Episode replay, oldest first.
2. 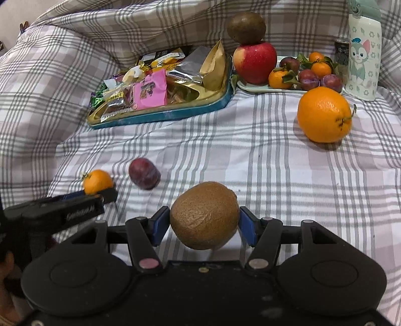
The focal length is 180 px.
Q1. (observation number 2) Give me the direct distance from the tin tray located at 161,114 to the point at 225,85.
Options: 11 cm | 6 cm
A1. 11 cm

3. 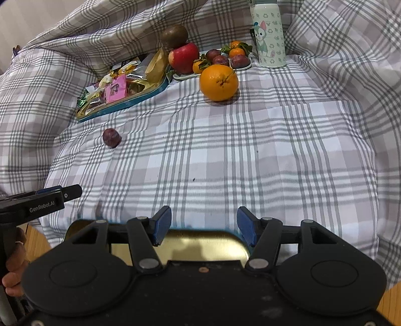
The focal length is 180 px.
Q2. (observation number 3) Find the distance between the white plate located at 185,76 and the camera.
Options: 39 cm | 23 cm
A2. 39 cm

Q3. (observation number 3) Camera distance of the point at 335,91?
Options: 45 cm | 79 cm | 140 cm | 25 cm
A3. 25 cm

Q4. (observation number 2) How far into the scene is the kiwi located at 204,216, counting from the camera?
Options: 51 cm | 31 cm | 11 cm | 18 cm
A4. 11 cm

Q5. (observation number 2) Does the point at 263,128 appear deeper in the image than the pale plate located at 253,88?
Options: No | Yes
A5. No

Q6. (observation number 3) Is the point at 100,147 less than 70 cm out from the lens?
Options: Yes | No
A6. Yes

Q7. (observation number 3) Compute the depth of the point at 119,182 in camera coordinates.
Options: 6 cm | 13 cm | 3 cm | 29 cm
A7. 29 cm

